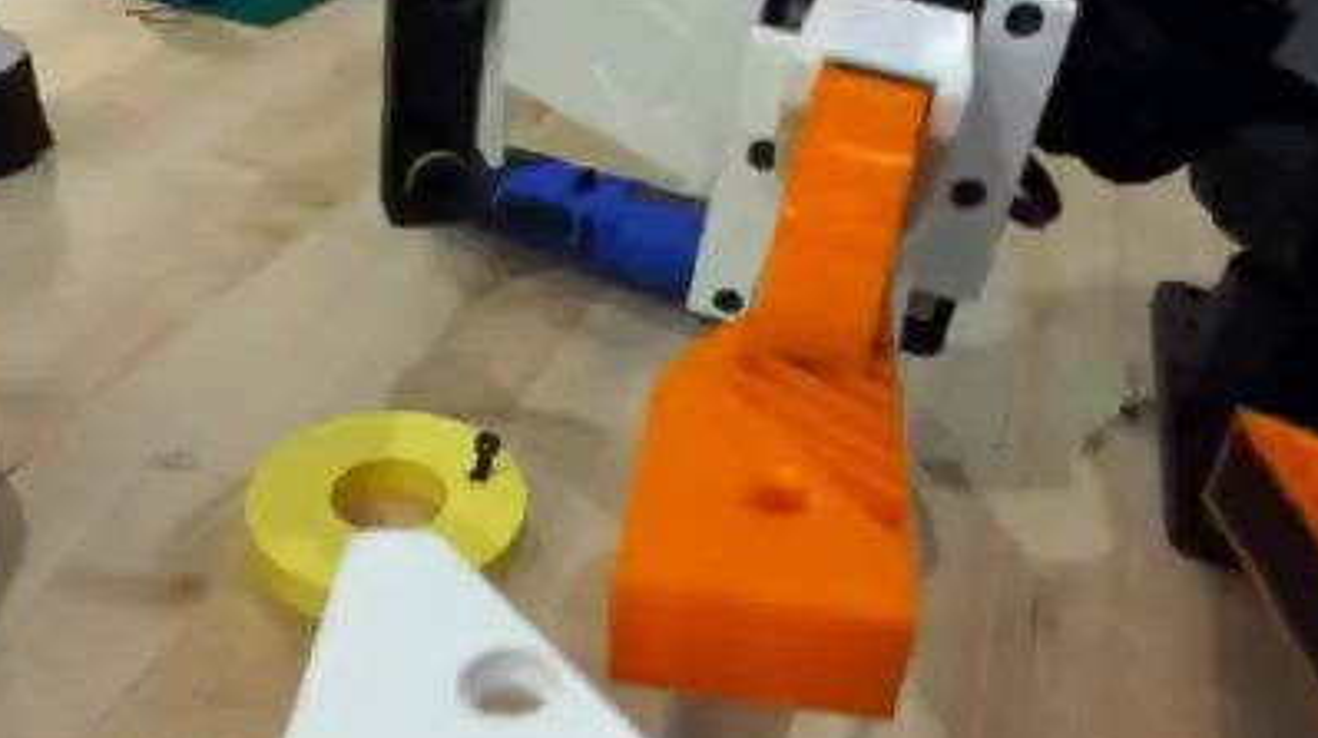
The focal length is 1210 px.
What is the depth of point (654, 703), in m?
0.350
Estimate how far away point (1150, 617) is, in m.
0.405
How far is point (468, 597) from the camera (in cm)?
14.0
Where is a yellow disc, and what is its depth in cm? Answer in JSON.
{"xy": [389, 498], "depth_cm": 40.4}
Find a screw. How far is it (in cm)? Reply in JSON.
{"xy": [488, 455], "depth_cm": 39.8}
